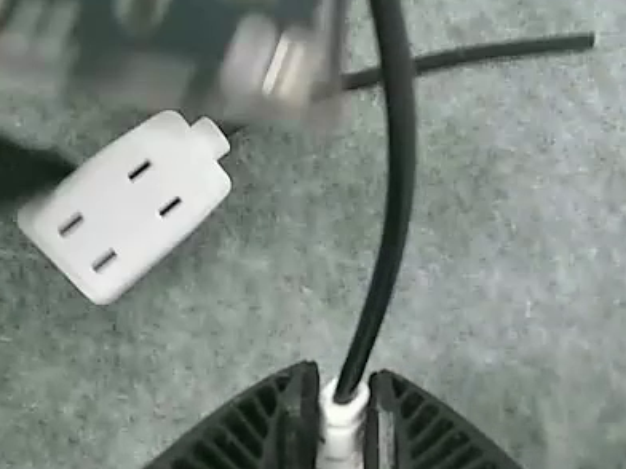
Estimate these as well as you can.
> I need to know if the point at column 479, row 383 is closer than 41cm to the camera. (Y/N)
Y
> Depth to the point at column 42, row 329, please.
20.8cm
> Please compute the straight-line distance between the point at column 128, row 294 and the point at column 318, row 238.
5.7cm
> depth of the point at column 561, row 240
23.1cm
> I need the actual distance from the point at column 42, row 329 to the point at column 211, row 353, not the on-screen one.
4.6cm
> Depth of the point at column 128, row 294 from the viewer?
21.2cm
